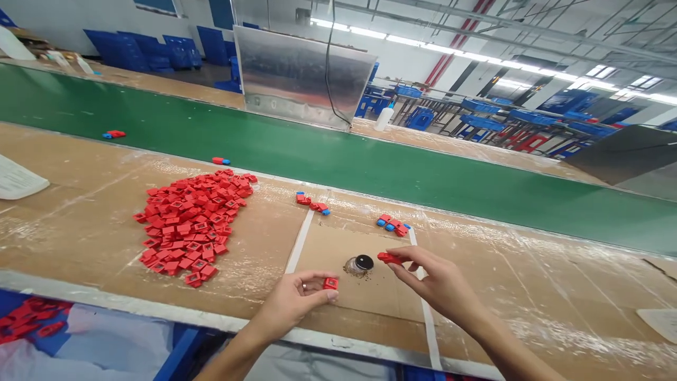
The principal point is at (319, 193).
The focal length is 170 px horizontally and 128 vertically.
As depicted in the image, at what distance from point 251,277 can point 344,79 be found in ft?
3.35

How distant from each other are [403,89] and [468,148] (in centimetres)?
250.4

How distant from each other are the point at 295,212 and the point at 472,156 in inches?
48.65

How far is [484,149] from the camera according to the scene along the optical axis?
116.7 cm

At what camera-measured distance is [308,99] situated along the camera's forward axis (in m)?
0.88

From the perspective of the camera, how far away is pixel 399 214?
1.615ft

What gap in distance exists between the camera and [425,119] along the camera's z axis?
356.0 cm

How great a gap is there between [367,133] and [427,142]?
0.40m

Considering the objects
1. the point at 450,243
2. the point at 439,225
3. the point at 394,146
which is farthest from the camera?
the point at 394,146

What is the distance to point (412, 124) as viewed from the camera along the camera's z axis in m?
3.36

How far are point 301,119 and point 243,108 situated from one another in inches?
13.21

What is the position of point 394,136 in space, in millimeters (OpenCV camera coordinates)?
(454, -458, 1025)

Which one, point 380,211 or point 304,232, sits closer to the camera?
point 304,232

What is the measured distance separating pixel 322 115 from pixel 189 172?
749 mm

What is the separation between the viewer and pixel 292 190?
1.612 feet

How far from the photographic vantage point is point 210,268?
28.8 cm

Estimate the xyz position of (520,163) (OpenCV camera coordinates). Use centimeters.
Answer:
(129.6, -25.5, 108.2)

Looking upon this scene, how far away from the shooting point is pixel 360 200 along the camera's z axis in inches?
20.05

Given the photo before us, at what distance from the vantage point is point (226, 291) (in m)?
0.28

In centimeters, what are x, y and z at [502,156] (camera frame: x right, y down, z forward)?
(121.9, -32.8, 111.9)

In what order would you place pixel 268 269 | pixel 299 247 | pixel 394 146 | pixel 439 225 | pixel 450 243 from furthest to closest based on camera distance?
pixel 394 146, pixel 439 225, pixel 450 243, pixel 299 247, pixel 268 269

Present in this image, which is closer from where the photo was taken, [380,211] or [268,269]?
[268,269]
